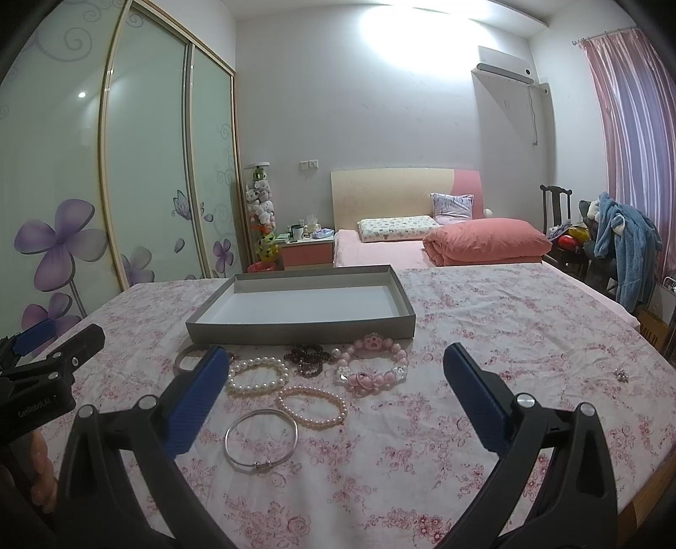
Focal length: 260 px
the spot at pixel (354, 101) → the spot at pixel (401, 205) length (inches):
43.2
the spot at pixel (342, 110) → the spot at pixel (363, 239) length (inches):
50.0
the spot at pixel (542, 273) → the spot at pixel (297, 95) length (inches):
96.2
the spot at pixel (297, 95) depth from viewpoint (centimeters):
200.6
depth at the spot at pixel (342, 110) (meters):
2.054
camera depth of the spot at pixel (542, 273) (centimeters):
47.5
